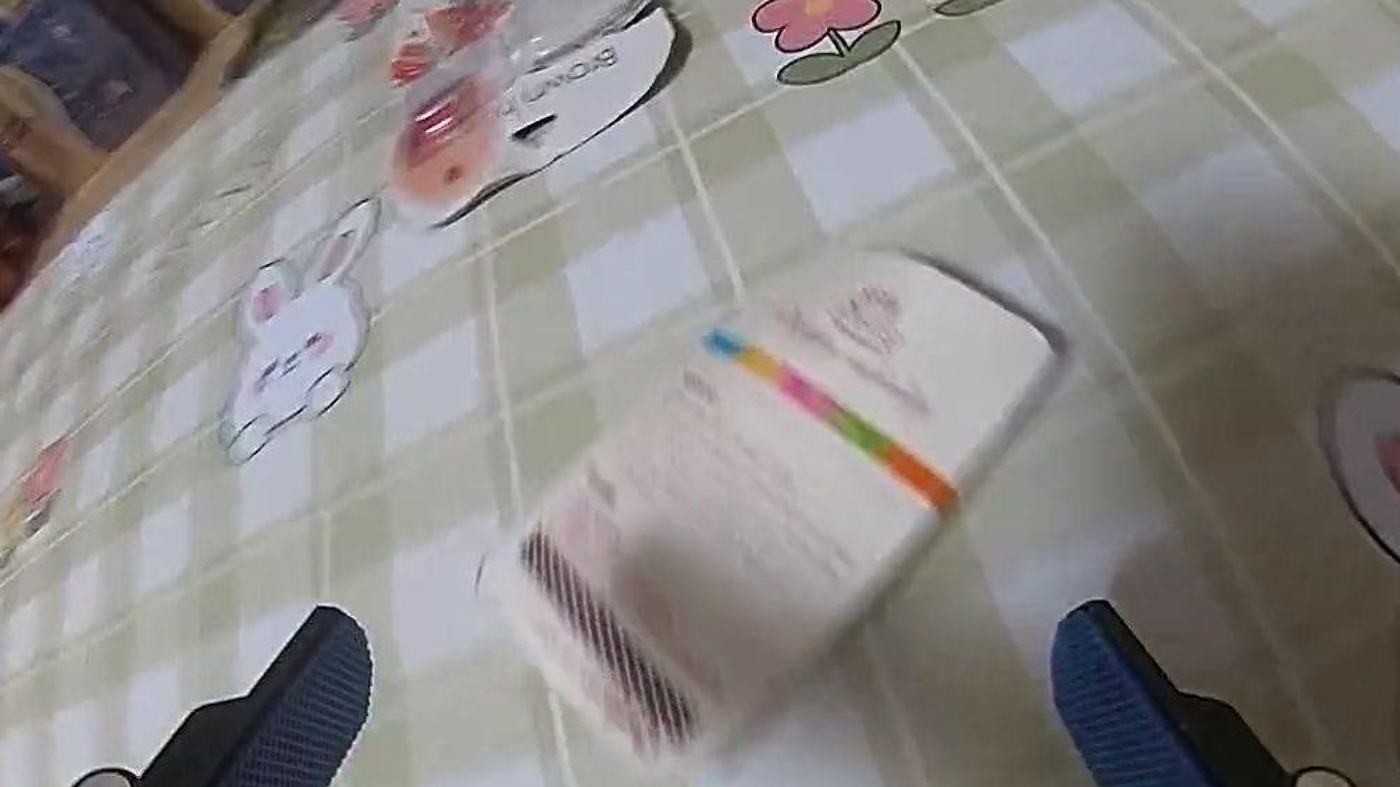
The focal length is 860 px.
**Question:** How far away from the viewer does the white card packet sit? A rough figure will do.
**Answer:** 15 centimetres

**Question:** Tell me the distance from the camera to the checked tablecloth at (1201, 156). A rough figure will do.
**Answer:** 17 centimetres

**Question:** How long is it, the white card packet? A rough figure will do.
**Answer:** 11 centimetres

